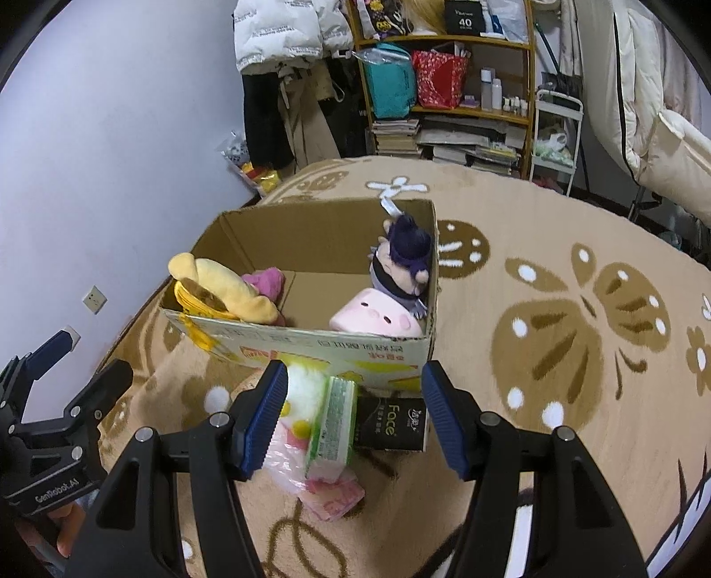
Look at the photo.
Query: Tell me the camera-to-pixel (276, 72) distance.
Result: about 76.9 cm
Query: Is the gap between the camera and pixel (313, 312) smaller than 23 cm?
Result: no
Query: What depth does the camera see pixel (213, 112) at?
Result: about 91.8 cm
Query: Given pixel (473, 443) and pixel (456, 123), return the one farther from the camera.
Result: pixel (456, 123)
